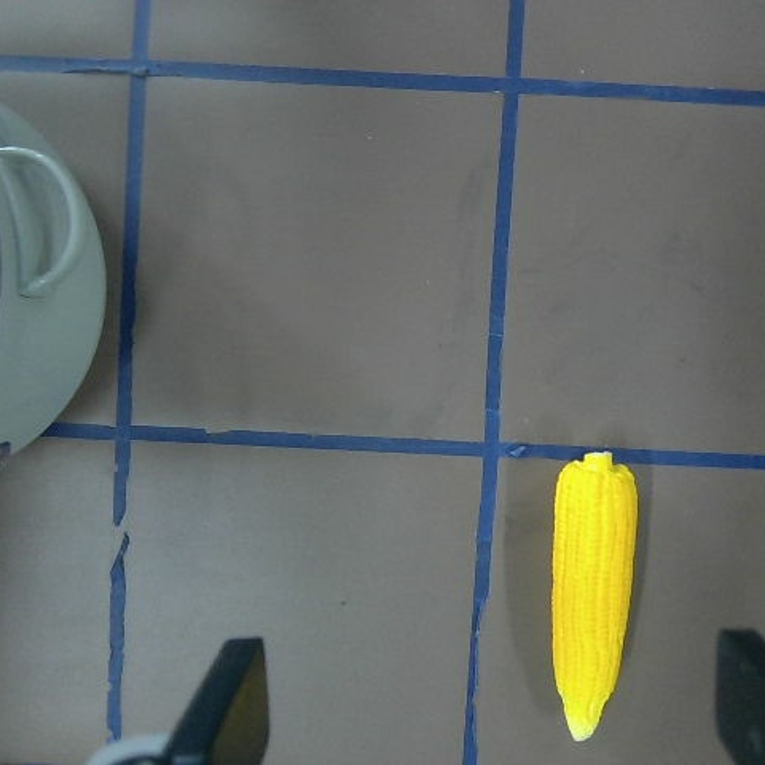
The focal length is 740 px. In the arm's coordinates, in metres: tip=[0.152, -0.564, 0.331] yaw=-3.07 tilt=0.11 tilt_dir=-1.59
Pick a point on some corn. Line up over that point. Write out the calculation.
Corn: pixel (596, 493)
Spot straight below the gripper: (451, 473)
Offset right in the image ≈ 0.087 m
Offset up in the image ≈ -0.009 m
Image right, in the arm's axes = (cos(yaw), sin(yaw)) = (cos(-3.07), sin(-3.07)) = (-0.997, -0.072)
Image up, in the arm's axes = (-sin(yaw), cos(yaw)) = (0.072, -0.997)
Move = offset right × image right + offset up × image up = 0.087 × (-0.997, -0.072) + (-0.009) × (0.072, -0.997) = (-0.087, 0.003) m
Target = tip + move = (0.152, -0.564) + (-0.087, 0.003) = (0.065, -0.561) m
Distance to move = √((-0.087)² + 0.003²) = 0.087 m
Already lined up (within 0.02 m)? 0.087 ≥ 0.02, so no
